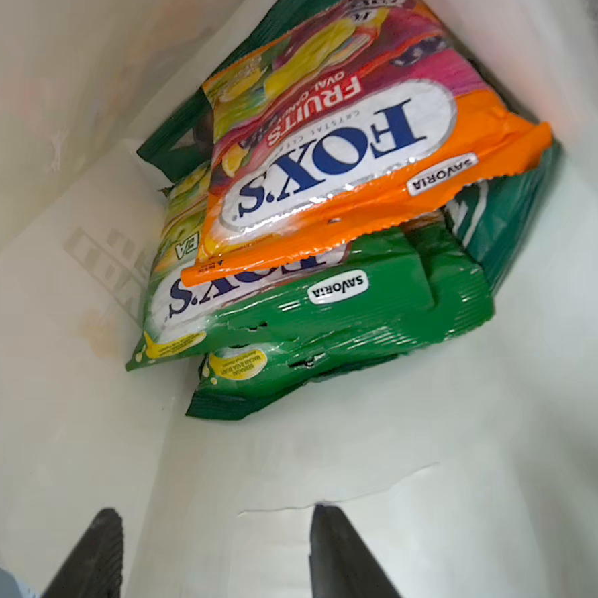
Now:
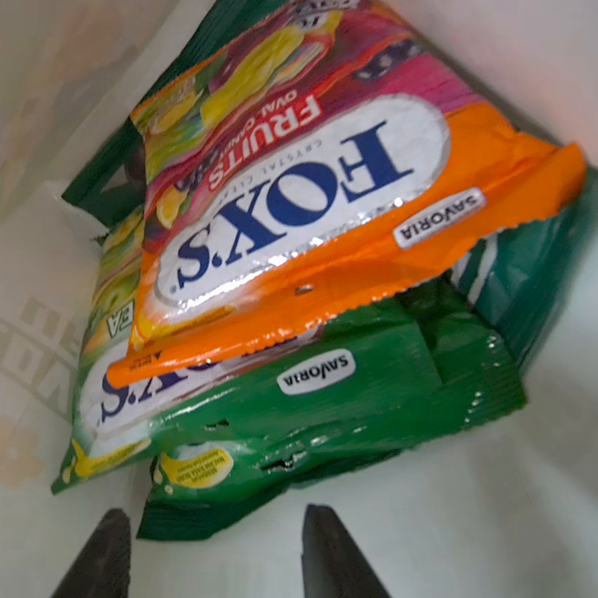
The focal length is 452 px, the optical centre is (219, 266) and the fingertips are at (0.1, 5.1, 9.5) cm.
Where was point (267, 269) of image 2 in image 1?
[308, 206]
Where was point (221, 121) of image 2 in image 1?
[280, 93]
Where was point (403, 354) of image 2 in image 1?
[406, 278]
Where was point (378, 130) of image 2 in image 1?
[404, 105]
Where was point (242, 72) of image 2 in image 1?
[301, 54]
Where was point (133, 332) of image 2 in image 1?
[200, 251]
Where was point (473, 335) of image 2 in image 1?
[461, 268]
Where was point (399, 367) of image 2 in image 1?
[401, 288]
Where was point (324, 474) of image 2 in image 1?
[337, 373]
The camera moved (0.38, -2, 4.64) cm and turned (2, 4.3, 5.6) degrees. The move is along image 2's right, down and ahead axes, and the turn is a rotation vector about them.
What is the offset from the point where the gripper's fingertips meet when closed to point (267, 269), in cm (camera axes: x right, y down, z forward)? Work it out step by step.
Same point in image 1: (308, 206)
Lens distortion: small, but non-square pixels can throw off triangulation
Depth by eye ≈ 13.4 cm
Right of the camera = (x - centre x) · depth / focal length = (267 - 219) · 13.4 / 452 = 1.4 cm
Down from the camera = (y - centre y) · depth / focal length = (269 - 266) · 13.4 / 452 = 0.1 cm
Offset = (right, down, depth) - fingertips = (1.4, 0.1, 13.4) - (0.1, 5.1, 9.5) = (1.3, -5.0, 3.9) cm
If I closed now, would that point be between the fingertips? no
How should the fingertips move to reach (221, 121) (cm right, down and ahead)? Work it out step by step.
Same point in image 1: (280, 93)
Lens distortion: small, but non-square pixels can throw off triangulation
Depth by eye ≈ 17.8 cm
Right of the camera ≈ 0.0 cm
Down from the camera ≈ -5.4 cm
Offset = (right, down, depth) - fingertips = (0.0, -5.4, 17.8) - (0.1, 5.1, 9.5) = (-0.1, -10.5, 8.3) cm
If I closed now, would that point be between the fingertips? no
